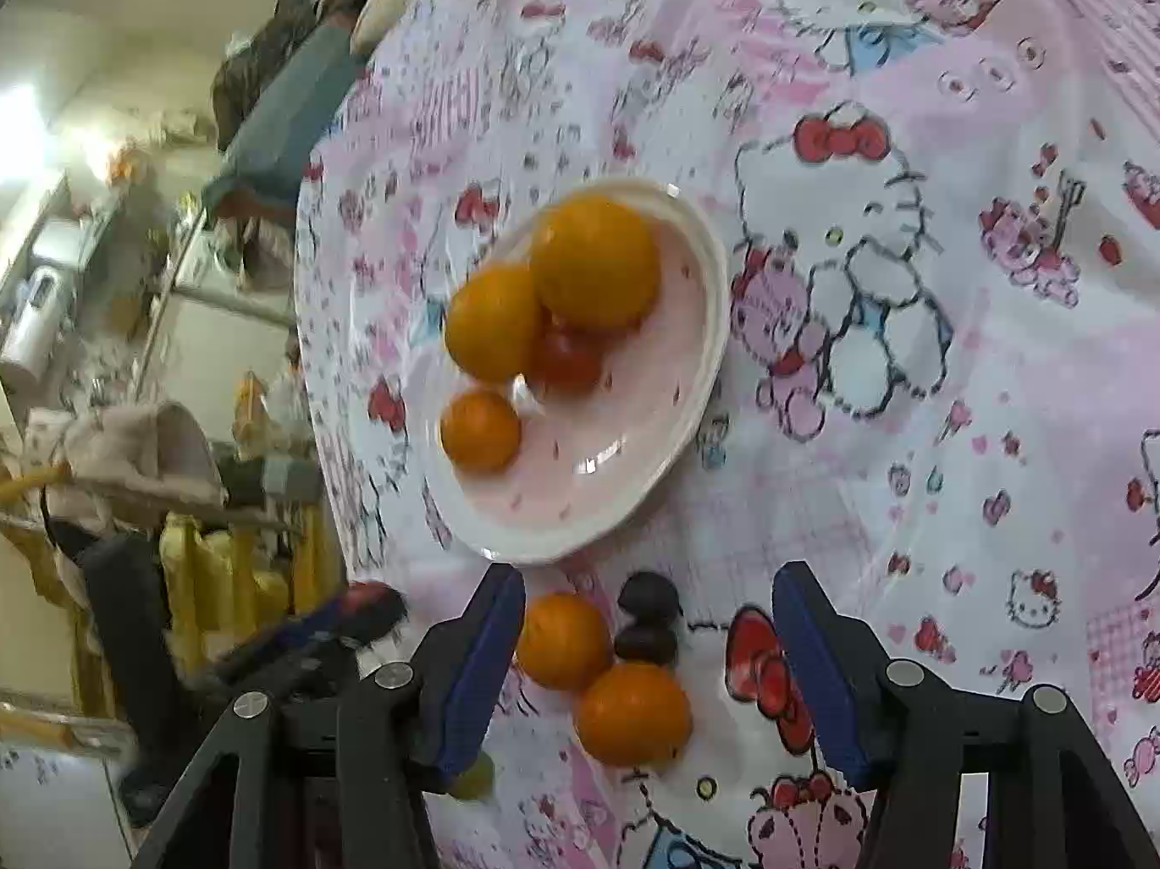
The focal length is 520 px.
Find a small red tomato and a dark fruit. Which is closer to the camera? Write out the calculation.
Small red tomato: pixel (566, 365), depth ≈ 24.2 cm
Dark fruit: pixel (650, 644), depth ≈ 19.2 cm
Compare the depths: 19.2 < 24.2
Answer: dark fruit
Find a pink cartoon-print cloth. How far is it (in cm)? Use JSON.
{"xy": [1013, 147], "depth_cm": 14.1}
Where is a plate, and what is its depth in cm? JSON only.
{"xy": [589, 460], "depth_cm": 24.4}
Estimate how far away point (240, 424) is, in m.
1.652
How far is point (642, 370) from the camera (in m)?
0.237
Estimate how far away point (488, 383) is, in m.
0.263
